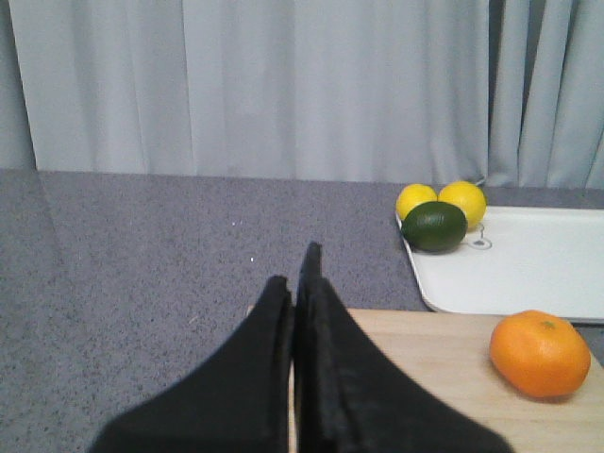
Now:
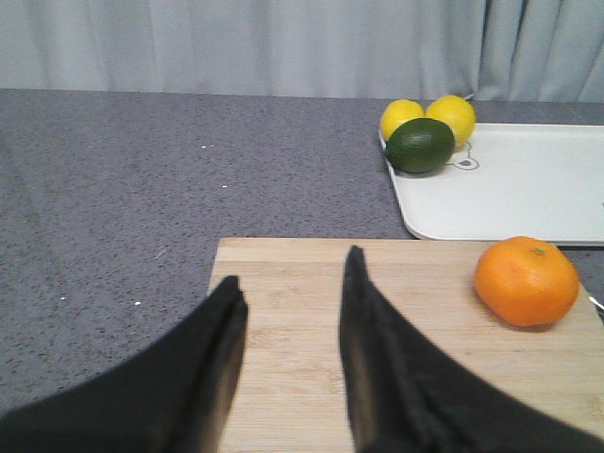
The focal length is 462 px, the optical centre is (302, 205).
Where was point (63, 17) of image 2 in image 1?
[116, 110]
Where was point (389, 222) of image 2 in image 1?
[407, 295]
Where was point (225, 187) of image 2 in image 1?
[252, 260]
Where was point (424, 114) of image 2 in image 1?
[436, 197]
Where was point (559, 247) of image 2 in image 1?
[573, 323]
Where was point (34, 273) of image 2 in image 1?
[78, 335]
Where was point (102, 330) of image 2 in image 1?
[140, 388]
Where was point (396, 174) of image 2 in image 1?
[413, 251]
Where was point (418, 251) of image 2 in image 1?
[436, 323]
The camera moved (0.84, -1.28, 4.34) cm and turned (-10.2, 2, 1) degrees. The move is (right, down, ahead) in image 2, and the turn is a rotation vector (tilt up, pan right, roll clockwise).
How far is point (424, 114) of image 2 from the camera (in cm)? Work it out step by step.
Same point in image 1: (436, 197)
Lens distortion: small
Without the rotation = (436, 197) rotated by (10.2, -2, -1) degrees = (420, 112)
Shift in x = 420 - 424 = -4 px, too small to triangulate
Depth by eye: about 61.6 cm
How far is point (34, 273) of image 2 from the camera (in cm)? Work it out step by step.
Same point in image 1: (78, 335)
Lens distortion: small
Without the rotation = (78, 335) rotated by (10.2, -2, -1) degrees = (67, 255)
Shift in x = 67 - 34 = 33 px
Pixels from centre = 67 - 302 = -235 px
Depth = (focal length * move right - pixels from centre * move ahead) / shift = (462 * 0.84 - (-235) * 4.34) / 33 = (388.08 - (-1019.9)) / 33 = 1407.98 / 33 = 42.7 cm
